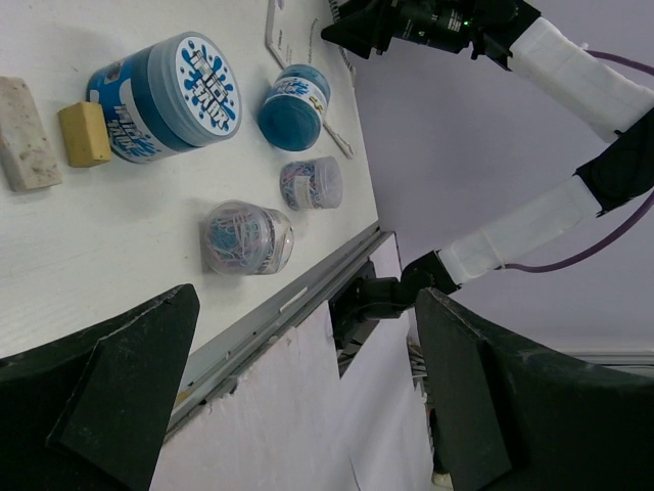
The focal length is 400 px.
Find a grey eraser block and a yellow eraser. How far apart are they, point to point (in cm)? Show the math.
Grey eraser block: at (28, 161), depth ≈ 19.6 cm
Yellow eraser: at (83, 118), depth ≈ 21.8 cm
Difference in the image plane ≈ 3.2 cm
Depth difference = 21.8 − 19.6 = 2.2 cm
Total distance = √(difference in the image plane² + depth difference²) = √(3.2² + 2.2²) = 3.9 cm
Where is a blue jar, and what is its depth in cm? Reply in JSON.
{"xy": [169, 97], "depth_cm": 21.8}
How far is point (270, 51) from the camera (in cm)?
46.5
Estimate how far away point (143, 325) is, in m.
0.107
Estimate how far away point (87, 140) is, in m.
0.220
